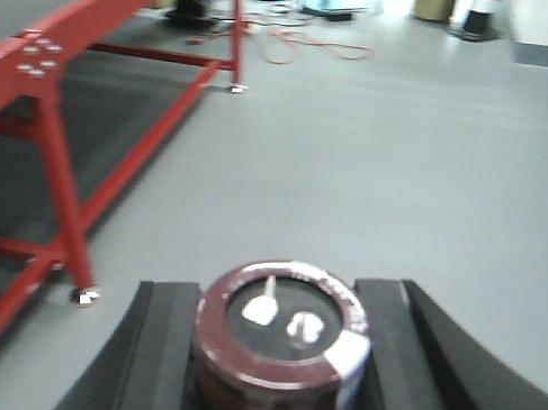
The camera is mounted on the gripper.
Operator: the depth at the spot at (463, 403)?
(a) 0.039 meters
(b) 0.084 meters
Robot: b
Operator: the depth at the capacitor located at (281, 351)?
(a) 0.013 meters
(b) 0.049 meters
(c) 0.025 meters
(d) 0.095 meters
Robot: d
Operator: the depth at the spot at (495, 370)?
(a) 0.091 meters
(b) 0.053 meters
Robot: a
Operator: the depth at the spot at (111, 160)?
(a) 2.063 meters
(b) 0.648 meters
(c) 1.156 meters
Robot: a
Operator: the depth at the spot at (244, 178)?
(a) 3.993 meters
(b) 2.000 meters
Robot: b
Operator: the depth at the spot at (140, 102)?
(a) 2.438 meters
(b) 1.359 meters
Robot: a
